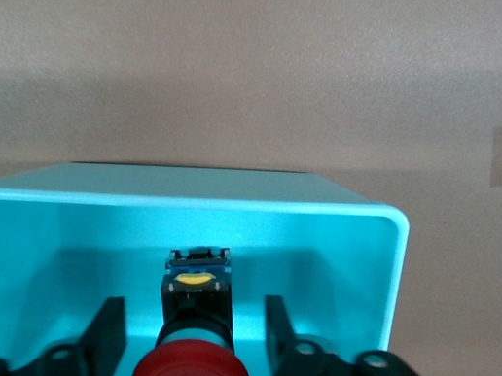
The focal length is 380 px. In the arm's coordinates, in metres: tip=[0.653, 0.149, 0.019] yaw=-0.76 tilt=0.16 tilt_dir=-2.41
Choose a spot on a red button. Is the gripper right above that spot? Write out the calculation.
Red button: pixel (184, 369)
Where the gripper would land: (199, 278)
Error right in the image: about 0.000 m
Error up in the image: about 0.016 m (measured in the arm's xy plane; from this camera angle, the point appears below the landing spot)
Image right, in the arm's axes = (cos(yaw), sin(yaw)) = (cos(-0.76), sin(-0.76)) = (0.725, -0.689)
Image up, in the arm's axes = (-sin(yaw), cos(yaw)) = (0.689, 0.725)
Move = error right * image right + error up * image up = 0.000 * (0.725, -0.689) + 0.016 * (0.689, 0.725) = (0.011, 0.012) m
Target = tip + move = (0.653, 0.149) + (0.011, 0.012) = (0.664, 0.161) m
Length of the move = sqrt(0.011^2 + 0.012^2) = 0.016 m
Lined up (within 0.02 m)? 0.016 < 0.02, so yes
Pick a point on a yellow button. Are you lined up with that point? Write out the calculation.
Yellow button: pixel (189, 279)
Where the gripper would land: (199, 278)
Error right in the image: about -0.002 m
Error up in the image: about 0.021 m
Image right, in the arm's axes = (cos(yaw), sin(yaw)) = (cos(-0.76), sin(-0.76)) = (0.725, -0.689)
Image up, in the arm's axes = (-sin(yaw), cos(yaw)) = (0.689, 0.725)
Move = error right * image right + error up * image up = -0.002 * (0.725, -0.689) + 0.021 * (0.689, 0.725) = (0.013, 0.017) m
Target = tip + move = (0.653, 0.149) + (0.013, 0.017) = (0.666, 0.166) m
Length of the move = sqrt(0.013^2 + 0.017^2) = 0.021 m
Lined up (within 0.02 m)? 0.021 >= 0.02, so no
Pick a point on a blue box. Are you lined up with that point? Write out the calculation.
Blue box: pixel (33, 246)
Where the gripper would land: (199, 278)
Error right in the image: about -0.072 m
Error up in the image: about 0.029 m
Image right, in the arm's axes = (cos(yaw), sin(yaw)) = (cos(-0.76), sin(-0.76)) = (0.725, -0.689)
Image up, in the arm's axes = (-sin(yaw), cos(yaw)) = (0.689, 0.725)
Move = error right * image right + error up * image up = -0.072 * (0.725, -0.689) + 0.029 * (0.689, 0.725) = (-0.032, 0.071) m
Target = tip + move = (0.653, 0.149) + (-0.032, 0.071) = (0.621, 0.220) m
Length of the move = sqrt((-0.032)^2 + 0.071^2) = 0.078 m
Lined up (within 0.02 m)? 0.078 >= 0.02, so no
